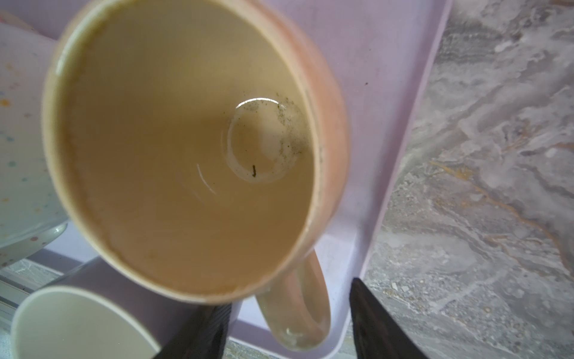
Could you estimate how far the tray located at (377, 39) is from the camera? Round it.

12 cm

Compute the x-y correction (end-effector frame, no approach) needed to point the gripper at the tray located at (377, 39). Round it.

right by 5 cm and up by 10 cm

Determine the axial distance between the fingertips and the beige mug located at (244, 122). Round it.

7 cm

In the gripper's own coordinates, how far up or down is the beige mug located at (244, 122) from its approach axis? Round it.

up by 6 cm

